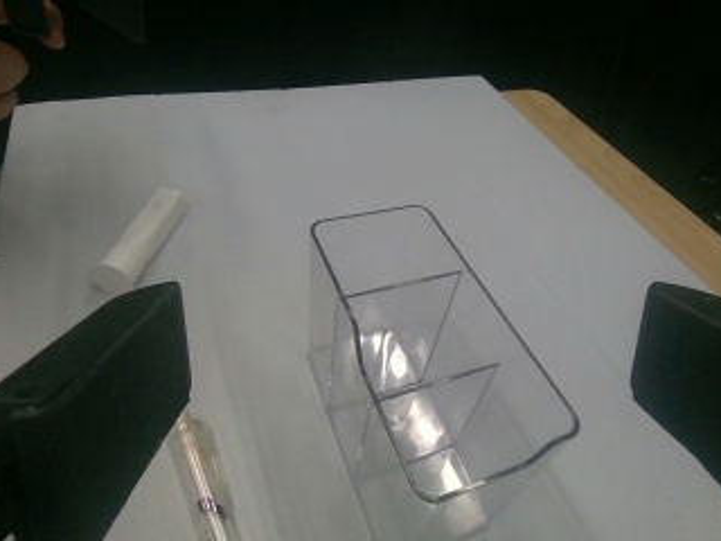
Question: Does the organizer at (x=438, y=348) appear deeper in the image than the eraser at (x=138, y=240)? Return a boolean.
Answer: False

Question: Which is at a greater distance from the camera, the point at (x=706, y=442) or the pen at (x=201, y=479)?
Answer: The pen at (x=201, y=479).

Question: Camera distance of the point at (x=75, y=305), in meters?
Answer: About 0.302 m.

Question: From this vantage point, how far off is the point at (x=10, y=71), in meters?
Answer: About 0.279 m.

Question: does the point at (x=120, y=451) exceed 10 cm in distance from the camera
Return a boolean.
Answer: False

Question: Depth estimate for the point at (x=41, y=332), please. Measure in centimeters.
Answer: About 28.6 cm.

